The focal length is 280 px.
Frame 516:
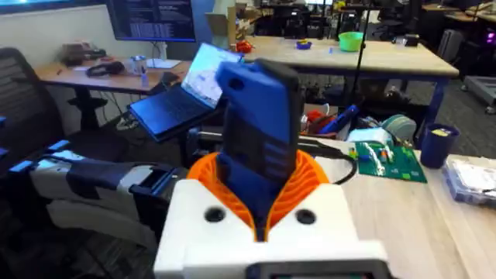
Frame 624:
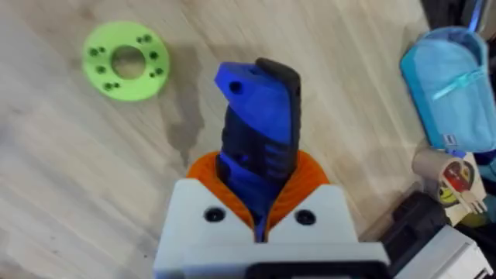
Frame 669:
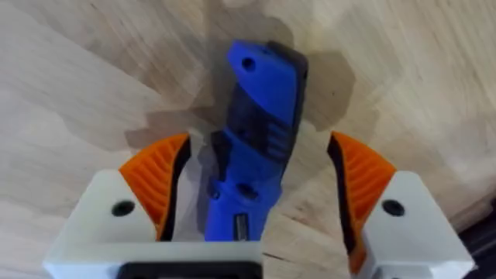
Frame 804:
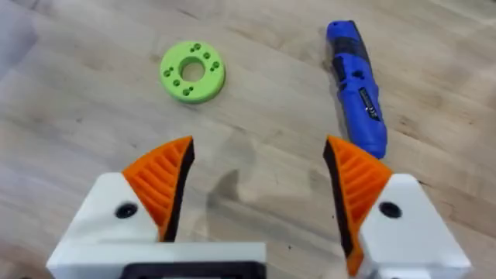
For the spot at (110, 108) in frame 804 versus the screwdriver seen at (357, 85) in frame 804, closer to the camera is the screwdriver seen at (357, 85) in frame 804.
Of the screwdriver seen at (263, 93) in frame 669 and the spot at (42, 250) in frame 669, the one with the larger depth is the spot at (42, 250) in frame 669.
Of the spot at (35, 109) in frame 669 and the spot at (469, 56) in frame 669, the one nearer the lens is the spot at (35, 109) in frame 669.
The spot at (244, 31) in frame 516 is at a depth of 272 centimetres.
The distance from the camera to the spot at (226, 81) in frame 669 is 18 centimetres.
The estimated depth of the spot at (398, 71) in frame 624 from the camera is 48 centimetres.
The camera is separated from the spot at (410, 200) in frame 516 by 63 centimetres.
